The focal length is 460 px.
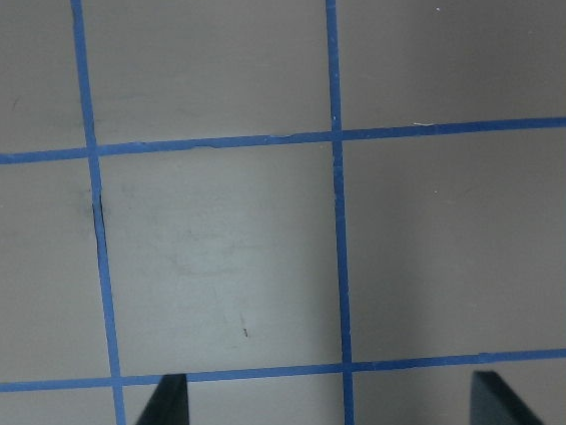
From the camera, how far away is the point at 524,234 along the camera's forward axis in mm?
464

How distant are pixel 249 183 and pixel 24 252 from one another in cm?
23.8

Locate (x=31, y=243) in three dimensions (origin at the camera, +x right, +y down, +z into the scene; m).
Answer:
(-0.253, 0.031, 0.470)

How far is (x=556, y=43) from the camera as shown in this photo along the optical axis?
44.3cm

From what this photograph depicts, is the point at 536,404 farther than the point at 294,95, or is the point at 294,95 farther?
the point at 536,404

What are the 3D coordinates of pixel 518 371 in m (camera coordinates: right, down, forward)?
(0.247, 0.167, 0.480)

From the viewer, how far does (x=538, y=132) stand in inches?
17.84

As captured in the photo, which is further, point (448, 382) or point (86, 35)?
point (448, 382)

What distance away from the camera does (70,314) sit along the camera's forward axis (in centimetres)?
47.8

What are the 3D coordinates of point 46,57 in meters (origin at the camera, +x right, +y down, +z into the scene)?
(-0.228, -0.149, 0.450)

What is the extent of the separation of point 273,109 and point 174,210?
14.1 cm

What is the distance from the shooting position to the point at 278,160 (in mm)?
459

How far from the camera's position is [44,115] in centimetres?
45.6

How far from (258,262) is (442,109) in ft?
0.775

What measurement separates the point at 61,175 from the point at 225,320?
0.715ft

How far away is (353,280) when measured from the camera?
1.547 ft

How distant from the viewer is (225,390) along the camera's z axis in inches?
19.12

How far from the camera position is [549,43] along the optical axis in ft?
1.455

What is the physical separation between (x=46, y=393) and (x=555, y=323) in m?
0.536

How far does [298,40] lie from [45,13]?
9.53 inches
